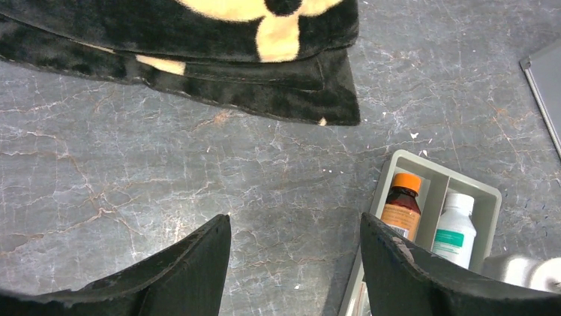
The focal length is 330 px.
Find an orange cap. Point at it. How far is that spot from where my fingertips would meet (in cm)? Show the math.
Where the fingertips would meet: pixel (294, 221), depth ~ 14.9 cm
Orange cap: pixel (406, 180), depth ~ 35.1 cm
Forward = object depth - fingertip depth = 35.1 - 14.9 = 20.2 cm
Right of the fingertips ~ 11.9 cm
Down from the fingertips ~ -1.9 cm
Straight-line distance = sqrt(forward**2 + right**2 + down**2) = sqrt(20.2**2 + 11.9**2 + (-1.9)**2) = 23.5 cm
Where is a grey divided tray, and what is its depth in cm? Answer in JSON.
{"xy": [442, 180], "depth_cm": 36.9}
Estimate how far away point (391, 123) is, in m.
0.39
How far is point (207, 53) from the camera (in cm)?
29.5
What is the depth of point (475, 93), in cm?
42.3
